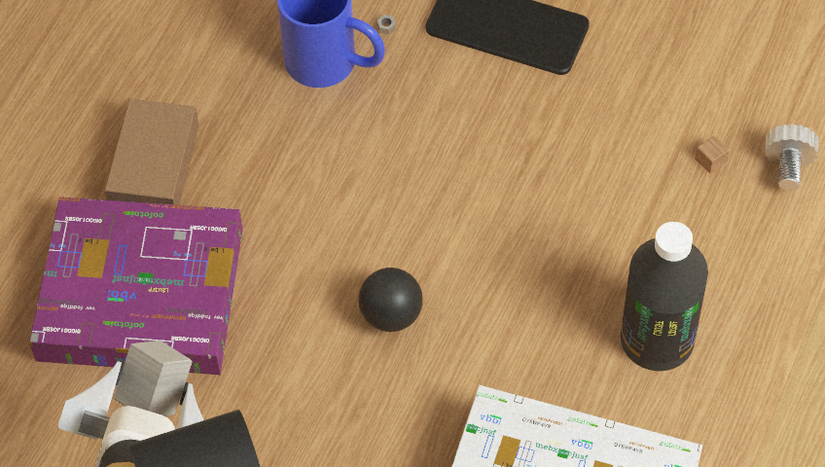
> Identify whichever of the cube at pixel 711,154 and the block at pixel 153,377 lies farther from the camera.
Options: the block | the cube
the cube
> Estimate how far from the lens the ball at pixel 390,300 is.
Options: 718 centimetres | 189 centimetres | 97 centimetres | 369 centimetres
189 centimetres
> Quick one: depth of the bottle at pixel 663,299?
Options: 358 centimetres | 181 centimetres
181 centimetres
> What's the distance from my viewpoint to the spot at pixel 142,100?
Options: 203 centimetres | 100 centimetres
203 centimetres
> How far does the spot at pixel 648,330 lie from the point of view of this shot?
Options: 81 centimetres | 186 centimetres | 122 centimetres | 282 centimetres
186 centimetres
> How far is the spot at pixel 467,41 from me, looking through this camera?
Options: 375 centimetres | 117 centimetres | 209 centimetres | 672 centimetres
209 centimetres
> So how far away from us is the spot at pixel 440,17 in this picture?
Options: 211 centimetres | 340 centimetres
211 centimetres
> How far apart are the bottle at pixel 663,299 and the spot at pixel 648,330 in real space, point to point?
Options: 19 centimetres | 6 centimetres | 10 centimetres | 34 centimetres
6 centimetres
